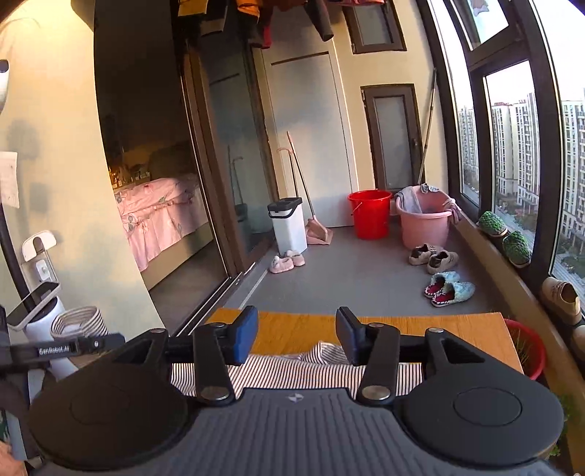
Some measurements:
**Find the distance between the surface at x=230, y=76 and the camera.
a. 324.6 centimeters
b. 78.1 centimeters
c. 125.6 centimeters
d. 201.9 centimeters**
d

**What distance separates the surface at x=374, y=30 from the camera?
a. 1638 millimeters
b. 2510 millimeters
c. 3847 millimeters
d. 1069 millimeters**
a

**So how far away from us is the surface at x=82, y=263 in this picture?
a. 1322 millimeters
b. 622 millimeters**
b

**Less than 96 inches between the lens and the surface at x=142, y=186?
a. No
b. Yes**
b

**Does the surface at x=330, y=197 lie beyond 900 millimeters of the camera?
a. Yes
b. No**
a

